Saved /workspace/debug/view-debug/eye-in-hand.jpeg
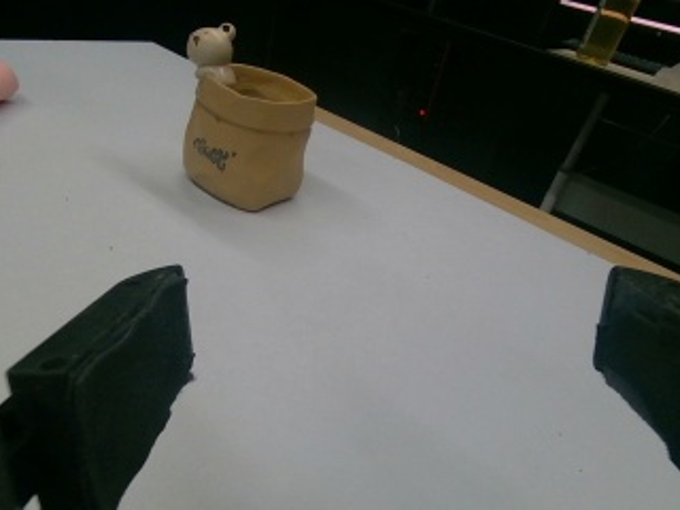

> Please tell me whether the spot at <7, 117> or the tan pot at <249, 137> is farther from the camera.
The spot at <7, 117>.
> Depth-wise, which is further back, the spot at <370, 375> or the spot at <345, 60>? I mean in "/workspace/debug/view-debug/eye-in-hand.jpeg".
The spot at <345, 60>.
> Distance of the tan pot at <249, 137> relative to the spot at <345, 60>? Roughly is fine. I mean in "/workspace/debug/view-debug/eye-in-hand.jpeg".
Approx. 136 cm.
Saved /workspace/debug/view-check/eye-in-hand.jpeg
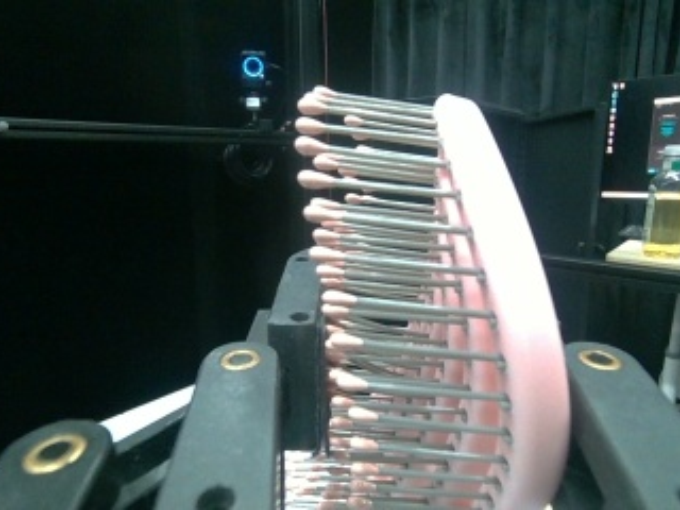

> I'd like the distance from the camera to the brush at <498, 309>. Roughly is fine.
Approx. 7 cm.
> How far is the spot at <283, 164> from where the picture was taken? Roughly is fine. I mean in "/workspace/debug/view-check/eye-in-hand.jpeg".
Approx. 145 cm.
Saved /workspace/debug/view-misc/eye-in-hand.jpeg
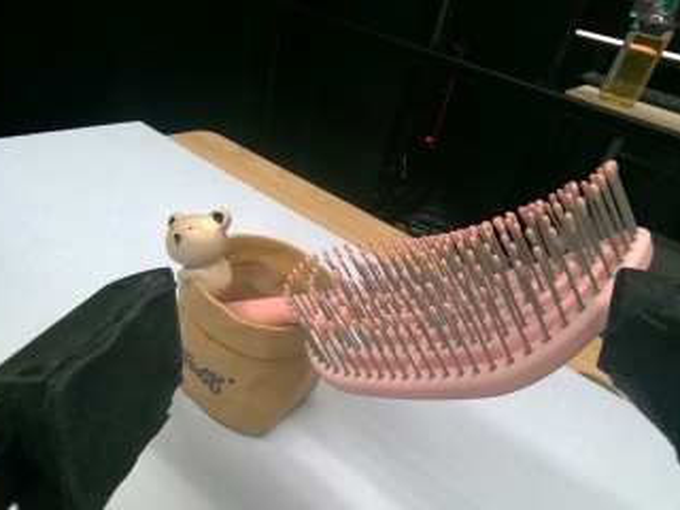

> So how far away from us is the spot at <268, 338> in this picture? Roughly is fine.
Approx. 20 cm.
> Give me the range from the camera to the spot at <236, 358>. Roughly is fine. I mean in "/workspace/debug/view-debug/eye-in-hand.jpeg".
Approx. 21 cm.
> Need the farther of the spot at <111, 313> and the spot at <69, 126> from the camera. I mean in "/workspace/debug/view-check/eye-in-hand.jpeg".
The spot at <111, 313>.
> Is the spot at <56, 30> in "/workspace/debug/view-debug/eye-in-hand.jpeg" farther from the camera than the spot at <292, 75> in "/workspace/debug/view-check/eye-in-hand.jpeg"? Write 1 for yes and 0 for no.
0
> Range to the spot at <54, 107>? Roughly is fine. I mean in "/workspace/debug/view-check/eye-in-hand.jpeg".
Approx. 100 cm.
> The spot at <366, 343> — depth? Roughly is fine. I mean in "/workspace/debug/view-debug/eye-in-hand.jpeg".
Approx. 23 cm.
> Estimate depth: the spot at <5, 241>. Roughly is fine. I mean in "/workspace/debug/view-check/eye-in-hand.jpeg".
Approx. 97 cm.
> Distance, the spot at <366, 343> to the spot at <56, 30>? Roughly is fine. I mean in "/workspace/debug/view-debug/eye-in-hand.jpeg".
Approx. 125 cm.
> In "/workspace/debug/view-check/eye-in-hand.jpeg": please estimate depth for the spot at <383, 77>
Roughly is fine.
Approx. 206 cm.
